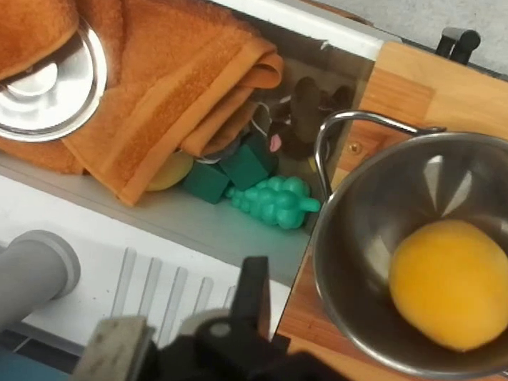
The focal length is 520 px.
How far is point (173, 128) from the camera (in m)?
0.365
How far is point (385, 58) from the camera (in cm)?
30.8
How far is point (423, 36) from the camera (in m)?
0.855
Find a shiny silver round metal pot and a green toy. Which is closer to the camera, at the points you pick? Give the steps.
Shiny silver round metal pot: pixel (465, 176), depth: about 27.9 cm
Green toy: pixel (275, 201), depth: about 43.6 cm
Comparison: 27.9 < 43.6
Closer to the camera: shiny silver round metal pot
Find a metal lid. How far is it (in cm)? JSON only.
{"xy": [31, 109], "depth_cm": 37.6}
